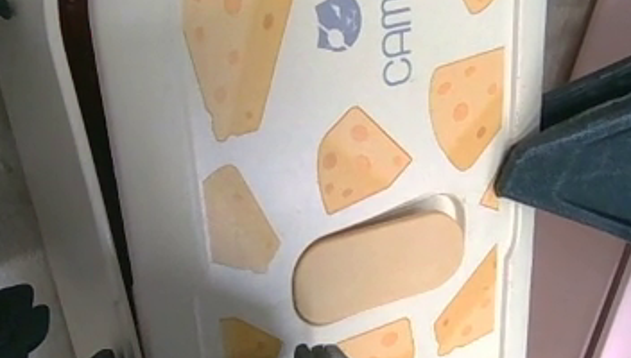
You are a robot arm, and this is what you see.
* **point 43,43 depth value:** 11.5 centimeters
* **range to point 501,135:** 17.2 centimeters
* **depth at point 397,315:** 16.8 centimeters
